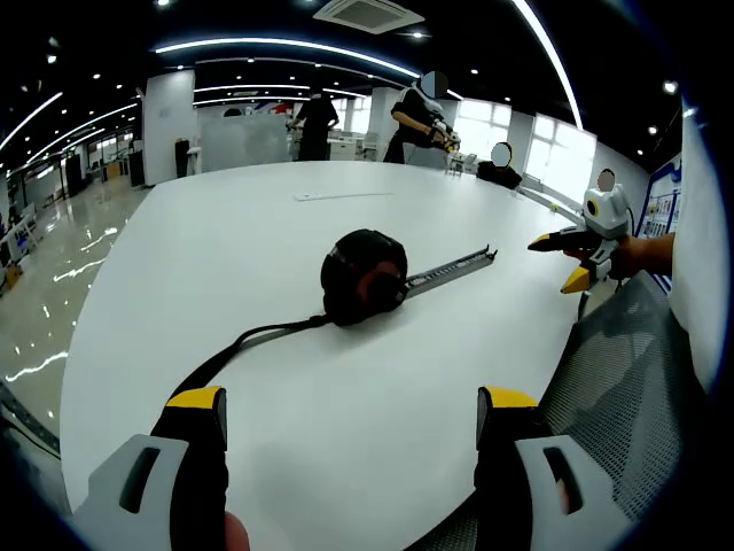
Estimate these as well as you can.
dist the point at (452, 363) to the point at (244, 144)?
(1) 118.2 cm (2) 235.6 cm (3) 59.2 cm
1
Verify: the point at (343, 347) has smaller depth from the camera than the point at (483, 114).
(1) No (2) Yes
2
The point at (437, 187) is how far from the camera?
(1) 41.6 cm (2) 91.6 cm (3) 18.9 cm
2
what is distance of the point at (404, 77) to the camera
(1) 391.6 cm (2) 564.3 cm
1
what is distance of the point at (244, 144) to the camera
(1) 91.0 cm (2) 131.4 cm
1
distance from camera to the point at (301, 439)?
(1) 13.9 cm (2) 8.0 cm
1
